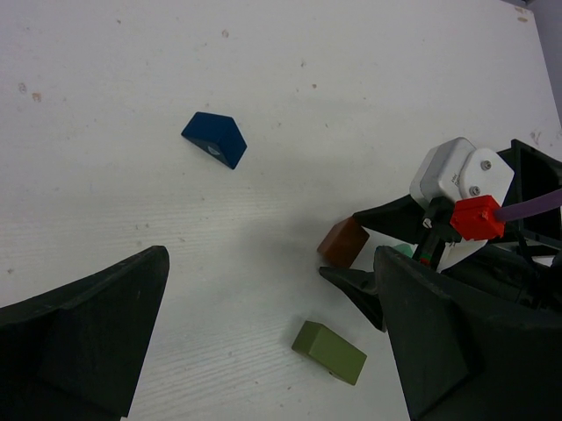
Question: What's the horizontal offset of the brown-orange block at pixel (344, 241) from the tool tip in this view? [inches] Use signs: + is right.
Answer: 2.6

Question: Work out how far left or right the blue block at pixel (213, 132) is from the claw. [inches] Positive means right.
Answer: -2.1

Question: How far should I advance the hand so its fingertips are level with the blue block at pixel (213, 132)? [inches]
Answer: 6.7

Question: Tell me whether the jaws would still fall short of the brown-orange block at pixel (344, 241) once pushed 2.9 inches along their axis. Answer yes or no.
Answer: yes

